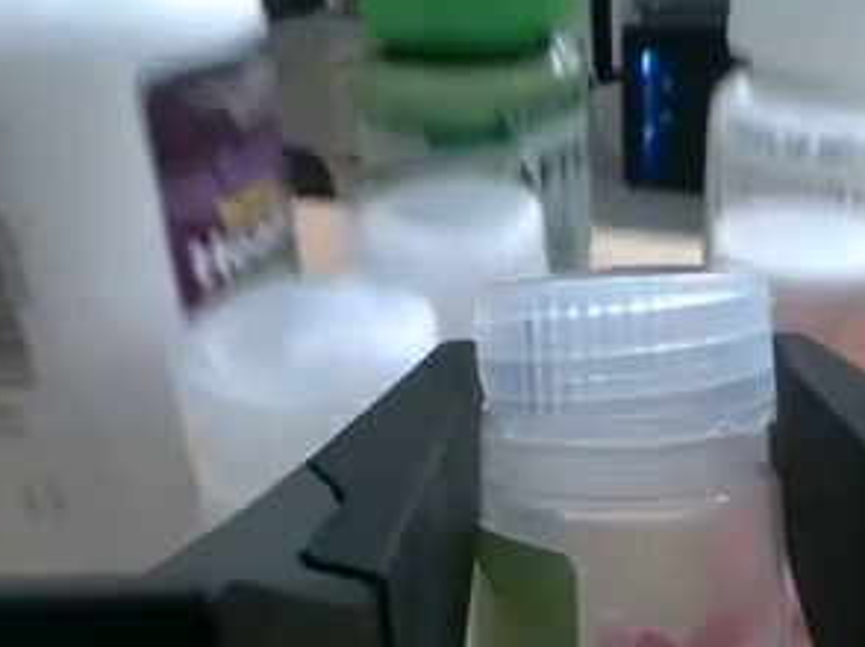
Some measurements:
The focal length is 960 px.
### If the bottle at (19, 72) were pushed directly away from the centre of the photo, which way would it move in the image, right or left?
left

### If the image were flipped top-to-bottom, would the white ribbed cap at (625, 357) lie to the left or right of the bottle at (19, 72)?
right

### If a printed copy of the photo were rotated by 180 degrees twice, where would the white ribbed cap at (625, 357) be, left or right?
right

